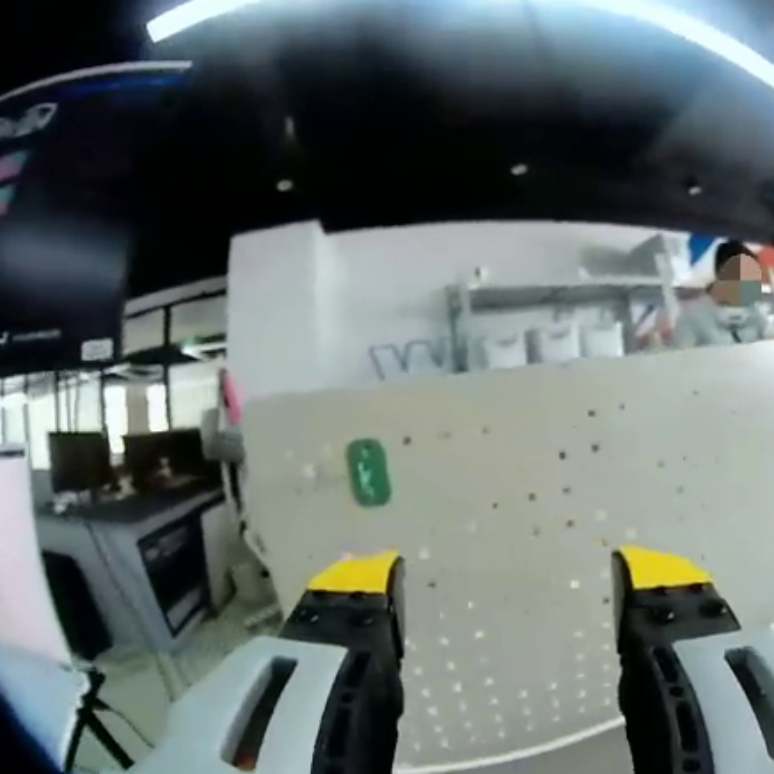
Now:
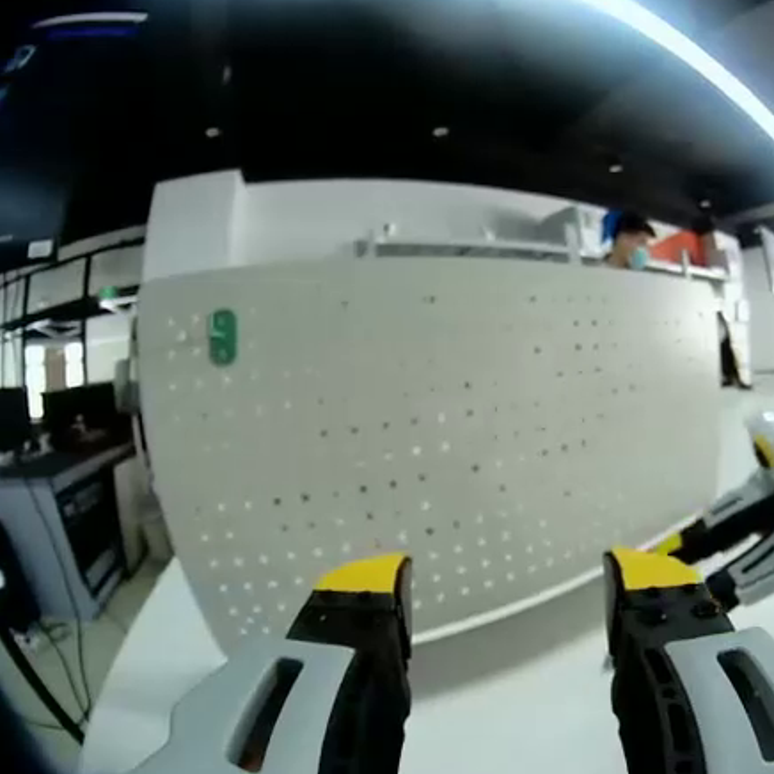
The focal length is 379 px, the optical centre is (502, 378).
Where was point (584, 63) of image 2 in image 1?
[648, 84]
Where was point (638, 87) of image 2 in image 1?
[703, 103]
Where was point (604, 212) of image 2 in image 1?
[688, 236]
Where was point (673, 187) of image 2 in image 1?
[750, 202]
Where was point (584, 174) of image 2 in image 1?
[663, 199]
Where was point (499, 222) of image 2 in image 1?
[589, 257]
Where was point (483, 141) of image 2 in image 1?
[562, 175]
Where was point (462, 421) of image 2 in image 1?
[650, 534]
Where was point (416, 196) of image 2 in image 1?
[501, 237]
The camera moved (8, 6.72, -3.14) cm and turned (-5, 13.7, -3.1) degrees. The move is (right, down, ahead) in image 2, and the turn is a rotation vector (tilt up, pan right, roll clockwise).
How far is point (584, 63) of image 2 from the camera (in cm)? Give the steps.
Same point in image 1: (648, 84)
Lens distortion: too large to triangulate
Depth ≈ 173.2 cm
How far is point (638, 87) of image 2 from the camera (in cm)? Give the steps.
Same point in image 1: (703, 103)
Lens distortion: too large to triangulate
Depth ≈ 194.8 cm
